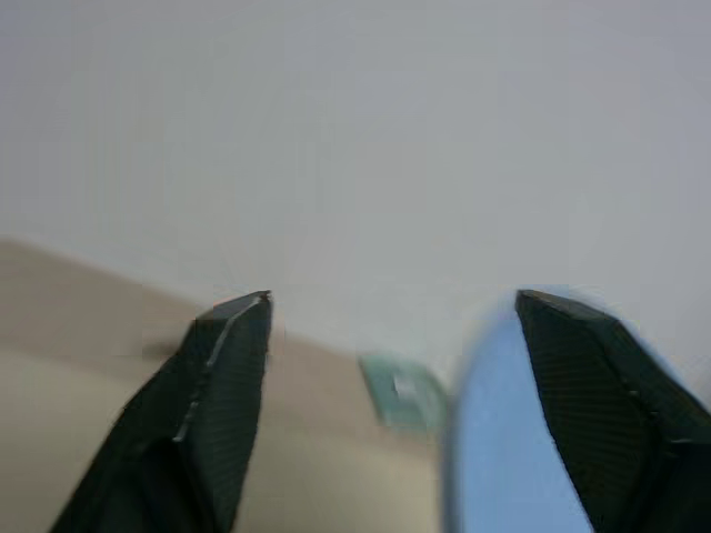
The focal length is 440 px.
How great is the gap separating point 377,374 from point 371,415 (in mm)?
92

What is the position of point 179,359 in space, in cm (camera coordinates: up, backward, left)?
(-1.4, -6.8, 2.7)

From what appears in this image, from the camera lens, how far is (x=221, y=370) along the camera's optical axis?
68mm

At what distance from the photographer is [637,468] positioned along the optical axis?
0.203 feet

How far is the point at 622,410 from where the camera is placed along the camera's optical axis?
6.4 cm

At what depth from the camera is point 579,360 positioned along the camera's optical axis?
2.97 inches

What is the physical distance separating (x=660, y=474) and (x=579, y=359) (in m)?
0.021

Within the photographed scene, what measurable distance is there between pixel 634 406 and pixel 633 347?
0.038 ft

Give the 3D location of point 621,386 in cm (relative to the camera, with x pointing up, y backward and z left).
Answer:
(-1.8, -6.5, -4.0)

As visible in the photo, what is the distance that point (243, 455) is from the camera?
0.257ft

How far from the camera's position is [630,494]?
0.063 meters

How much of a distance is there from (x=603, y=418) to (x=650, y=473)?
0.010 meters

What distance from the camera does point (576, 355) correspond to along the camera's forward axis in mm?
77

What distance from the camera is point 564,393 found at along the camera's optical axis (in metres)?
0.081

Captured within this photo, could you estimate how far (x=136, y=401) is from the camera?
0.203ft

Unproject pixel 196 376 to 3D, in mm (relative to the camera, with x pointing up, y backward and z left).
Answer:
(-16, -63, 23)
